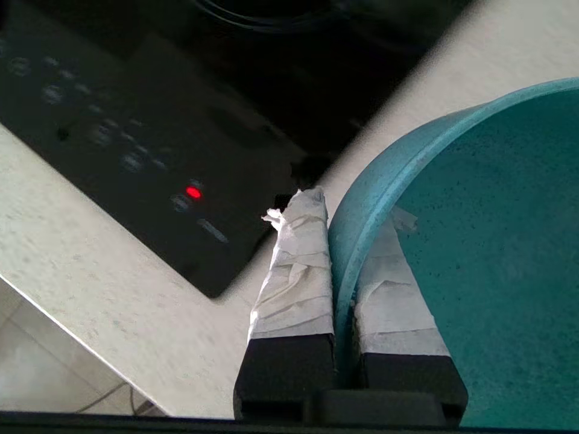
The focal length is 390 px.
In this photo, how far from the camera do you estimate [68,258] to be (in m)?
0.292

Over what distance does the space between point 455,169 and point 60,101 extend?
0.875ft

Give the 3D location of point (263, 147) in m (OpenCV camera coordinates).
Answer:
(-0.018, -0.050, 0.279)

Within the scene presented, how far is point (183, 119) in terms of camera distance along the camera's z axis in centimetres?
27.7

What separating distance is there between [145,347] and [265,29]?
0.249 metres

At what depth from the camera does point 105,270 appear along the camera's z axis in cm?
29.2

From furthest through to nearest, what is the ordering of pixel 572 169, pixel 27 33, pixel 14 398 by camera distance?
pixel 14 398 > pixel 27 33 > pixel 572 169

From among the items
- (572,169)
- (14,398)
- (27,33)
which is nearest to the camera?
(572,169)

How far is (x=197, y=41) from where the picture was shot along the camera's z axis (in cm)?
27.3

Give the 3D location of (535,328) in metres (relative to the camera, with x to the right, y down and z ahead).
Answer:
(0.097, 0.044, 0.151)

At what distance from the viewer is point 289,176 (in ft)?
0.922

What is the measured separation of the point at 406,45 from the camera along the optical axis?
10.89 inches

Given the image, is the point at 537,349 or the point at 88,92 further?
the point at 88,92

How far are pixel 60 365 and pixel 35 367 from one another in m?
0.079

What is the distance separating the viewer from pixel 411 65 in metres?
0.279

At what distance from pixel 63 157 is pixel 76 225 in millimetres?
50

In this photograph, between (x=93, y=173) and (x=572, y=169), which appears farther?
(x=93, y=173)

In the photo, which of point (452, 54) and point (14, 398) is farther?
point (14, 398)

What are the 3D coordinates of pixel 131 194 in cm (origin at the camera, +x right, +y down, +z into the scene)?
(-11.3, -1.6, 28.3)

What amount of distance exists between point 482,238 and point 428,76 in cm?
17.5

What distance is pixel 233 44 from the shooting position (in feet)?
0.898

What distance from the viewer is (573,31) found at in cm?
27.7

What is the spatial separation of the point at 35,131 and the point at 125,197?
0.260 feet
